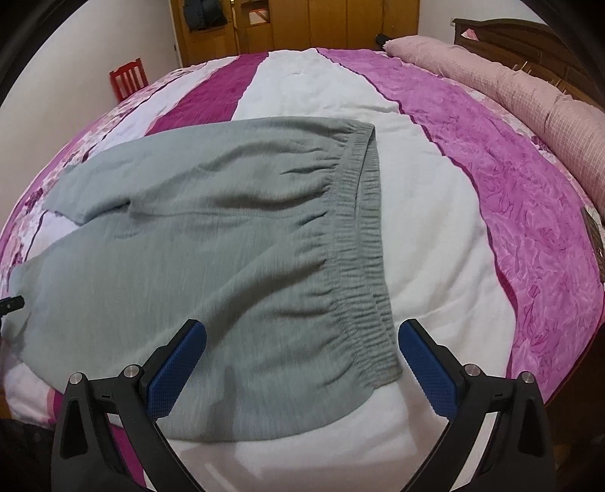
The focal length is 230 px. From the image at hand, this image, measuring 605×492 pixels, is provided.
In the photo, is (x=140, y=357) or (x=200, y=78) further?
(x=200, y=78)

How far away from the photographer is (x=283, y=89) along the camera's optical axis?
37.3 cm

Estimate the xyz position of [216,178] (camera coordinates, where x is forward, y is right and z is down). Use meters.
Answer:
(0.204, -0.086, -0.071)

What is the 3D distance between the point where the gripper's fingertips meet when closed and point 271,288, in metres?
0.03

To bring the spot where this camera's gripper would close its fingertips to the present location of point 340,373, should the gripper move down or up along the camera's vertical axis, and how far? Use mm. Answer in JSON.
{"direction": "down", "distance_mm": 35}

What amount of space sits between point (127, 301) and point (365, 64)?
0.87 m

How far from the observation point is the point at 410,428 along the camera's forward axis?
95 mm

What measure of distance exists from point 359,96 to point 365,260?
350 mm

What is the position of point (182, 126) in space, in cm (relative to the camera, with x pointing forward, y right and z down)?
(30.0, -20.2, -20.7)

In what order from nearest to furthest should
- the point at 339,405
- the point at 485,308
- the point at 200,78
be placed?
the point at 339,405, the point at 485,308, the point at 200,78

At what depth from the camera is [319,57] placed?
0.70 metres

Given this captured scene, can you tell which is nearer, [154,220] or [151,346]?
[151,346]

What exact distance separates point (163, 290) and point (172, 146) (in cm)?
22.2

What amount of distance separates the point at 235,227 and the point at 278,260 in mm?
51

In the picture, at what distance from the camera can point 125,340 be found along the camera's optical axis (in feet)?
0.41

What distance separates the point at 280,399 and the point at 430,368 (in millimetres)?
85

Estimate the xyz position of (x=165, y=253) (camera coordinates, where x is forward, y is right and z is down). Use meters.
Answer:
(0.162, -0.112, 0.000)

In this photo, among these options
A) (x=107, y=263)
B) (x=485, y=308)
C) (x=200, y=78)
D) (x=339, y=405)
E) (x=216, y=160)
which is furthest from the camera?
(x=200, y=78)

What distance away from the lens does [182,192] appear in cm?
19.2

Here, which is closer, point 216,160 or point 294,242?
point 294,242

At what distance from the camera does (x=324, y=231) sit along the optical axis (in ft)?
0.56

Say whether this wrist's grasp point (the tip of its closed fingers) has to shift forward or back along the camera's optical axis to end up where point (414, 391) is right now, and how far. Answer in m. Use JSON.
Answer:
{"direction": "back", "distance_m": 0.021}

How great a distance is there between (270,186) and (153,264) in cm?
12.0

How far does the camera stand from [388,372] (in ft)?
0.39

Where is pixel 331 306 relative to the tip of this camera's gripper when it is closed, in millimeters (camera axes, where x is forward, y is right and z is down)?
(13, 15, -3)

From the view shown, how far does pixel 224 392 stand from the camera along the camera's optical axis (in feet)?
0.37

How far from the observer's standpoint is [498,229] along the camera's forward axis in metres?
0.17
